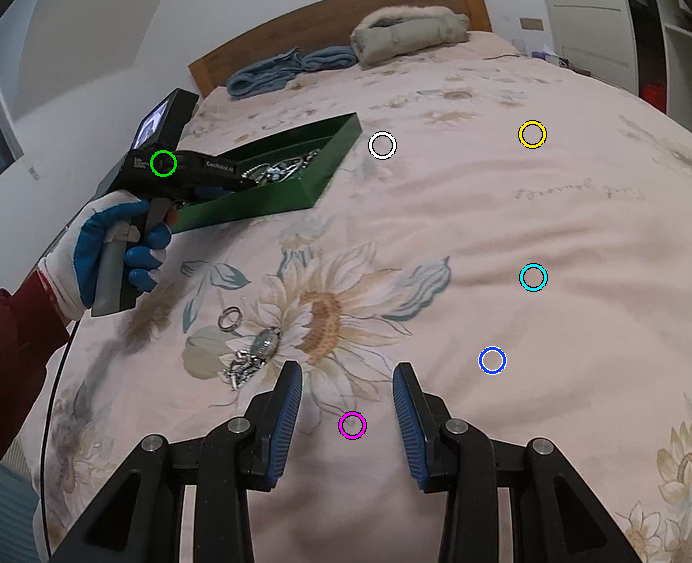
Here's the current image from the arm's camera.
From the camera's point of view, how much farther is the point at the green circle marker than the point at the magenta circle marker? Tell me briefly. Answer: Around 7.1 cm deeper.
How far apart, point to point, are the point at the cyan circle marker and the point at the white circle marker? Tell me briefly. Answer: Straight line: 25.5 cm.
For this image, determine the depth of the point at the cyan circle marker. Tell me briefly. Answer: About 14.5 cm.
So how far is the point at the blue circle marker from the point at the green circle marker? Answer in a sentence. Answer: My estimate is 26.9 cm.
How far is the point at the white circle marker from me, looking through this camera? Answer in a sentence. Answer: That's 33.1 cm.
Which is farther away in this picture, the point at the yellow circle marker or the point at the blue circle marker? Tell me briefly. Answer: The point at the yellow circle marker, by depth.
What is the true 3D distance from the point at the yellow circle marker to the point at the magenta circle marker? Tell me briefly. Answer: Roughly 33.8 cm.
